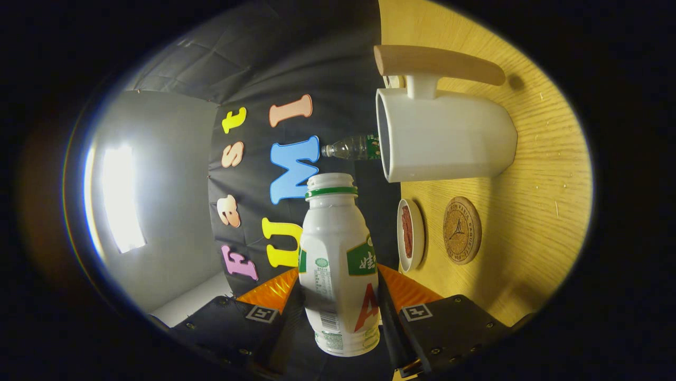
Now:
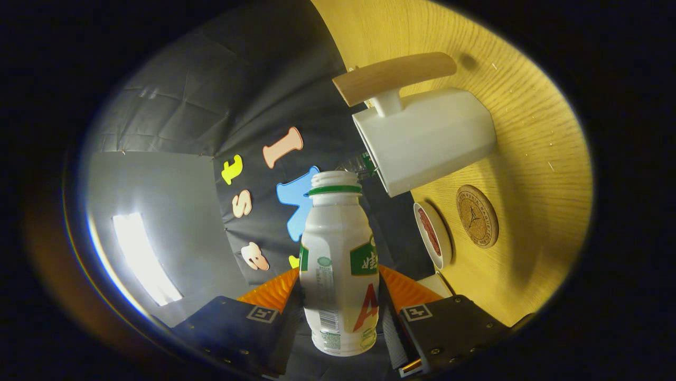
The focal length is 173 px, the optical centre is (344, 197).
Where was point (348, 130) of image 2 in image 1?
[359, 110]
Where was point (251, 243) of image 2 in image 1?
[229, 196]
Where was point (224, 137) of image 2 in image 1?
[236, 88]
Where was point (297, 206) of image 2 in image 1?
[286, 169]
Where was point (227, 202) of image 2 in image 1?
[218, 150]
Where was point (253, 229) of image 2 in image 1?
[236, 183]
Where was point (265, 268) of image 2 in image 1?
[236, 224]
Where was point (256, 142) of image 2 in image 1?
[266, 99]
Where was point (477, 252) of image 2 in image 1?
[447, 265]
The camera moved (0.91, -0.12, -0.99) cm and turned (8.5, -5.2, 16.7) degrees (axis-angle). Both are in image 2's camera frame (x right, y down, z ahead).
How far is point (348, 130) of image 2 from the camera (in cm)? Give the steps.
Same point in image 1: (359, 110)
Lens distortion: too large to triangulate
Depth by eye ~ 77.6 cm
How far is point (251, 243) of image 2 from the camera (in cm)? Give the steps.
Same point in image 1: (229, 196)
Lens distortion: too large to triangulate
Depth by eye ~ 95.5 cm
